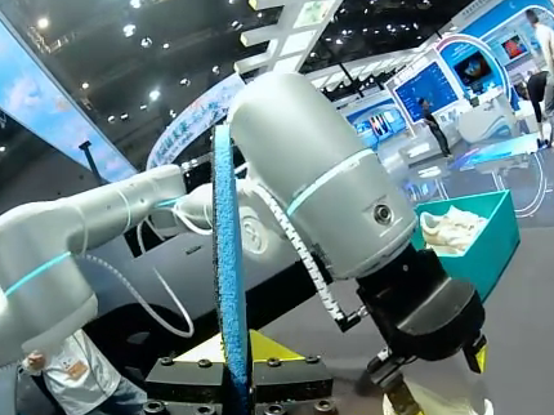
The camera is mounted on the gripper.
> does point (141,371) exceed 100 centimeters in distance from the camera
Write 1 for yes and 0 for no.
1
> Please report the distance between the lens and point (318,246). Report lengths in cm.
21.6 centimeters
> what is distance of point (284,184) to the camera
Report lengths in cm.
21.2 centimeters
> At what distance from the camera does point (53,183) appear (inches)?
198.5 inches
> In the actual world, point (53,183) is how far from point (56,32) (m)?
3.737 meters
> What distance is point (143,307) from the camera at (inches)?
90.8 inches
